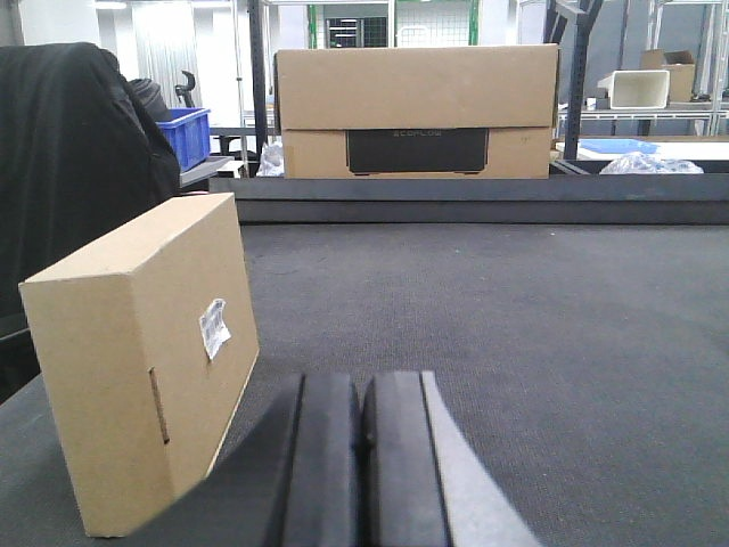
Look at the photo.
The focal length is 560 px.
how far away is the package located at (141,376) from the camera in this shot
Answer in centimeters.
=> 28.4
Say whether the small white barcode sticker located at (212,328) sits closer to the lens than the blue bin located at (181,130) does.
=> yes
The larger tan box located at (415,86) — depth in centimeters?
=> 93.2
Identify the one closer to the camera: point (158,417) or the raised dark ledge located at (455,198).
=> point (158,417)
